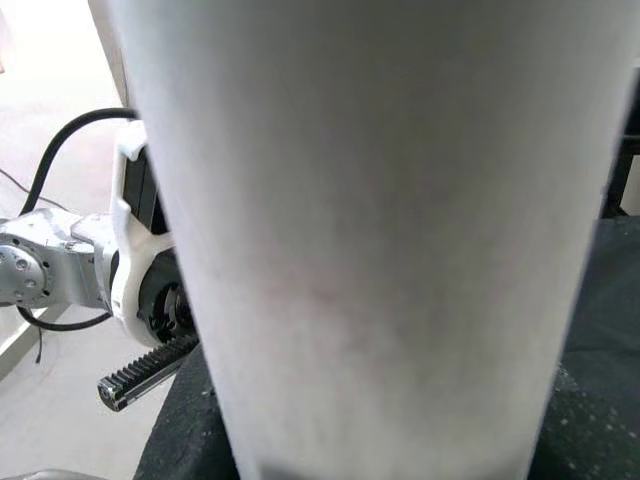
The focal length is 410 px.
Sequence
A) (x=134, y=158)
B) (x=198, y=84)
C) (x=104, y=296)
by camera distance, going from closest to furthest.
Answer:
(x=198, y=84) < (x=134, y=158) < (x=104, y=296)

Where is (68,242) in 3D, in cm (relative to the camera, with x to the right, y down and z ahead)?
(-15.3, 0.2, 24.7)

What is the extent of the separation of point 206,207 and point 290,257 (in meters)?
0.012

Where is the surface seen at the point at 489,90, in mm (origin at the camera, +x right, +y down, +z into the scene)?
(17, -15, 39)

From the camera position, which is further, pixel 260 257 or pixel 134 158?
pixel 134 158

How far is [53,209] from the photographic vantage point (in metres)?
0.278

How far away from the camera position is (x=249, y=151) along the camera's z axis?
0.044 meters

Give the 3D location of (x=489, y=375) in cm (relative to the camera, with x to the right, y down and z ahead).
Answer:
(2.3, 1.8, 5.4)

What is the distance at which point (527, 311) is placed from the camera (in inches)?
2.03

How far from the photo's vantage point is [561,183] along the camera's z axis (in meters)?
0.045

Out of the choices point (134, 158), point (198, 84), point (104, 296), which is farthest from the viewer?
point (104, 296)

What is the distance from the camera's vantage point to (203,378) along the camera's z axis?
0.068m

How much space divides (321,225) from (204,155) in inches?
0.62

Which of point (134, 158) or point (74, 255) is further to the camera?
point (74, 255)

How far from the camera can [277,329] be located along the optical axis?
5.3 cm

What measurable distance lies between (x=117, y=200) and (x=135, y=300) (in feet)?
0.179

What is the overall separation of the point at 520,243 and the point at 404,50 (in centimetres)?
2.5

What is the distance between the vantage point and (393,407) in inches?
2.20

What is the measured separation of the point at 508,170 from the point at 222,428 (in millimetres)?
57

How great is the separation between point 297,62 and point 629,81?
37 mm

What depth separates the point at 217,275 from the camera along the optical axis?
5.3 centimetres

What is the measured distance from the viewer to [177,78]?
0.142 ft

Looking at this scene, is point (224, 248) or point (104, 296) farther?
point (104, 296)
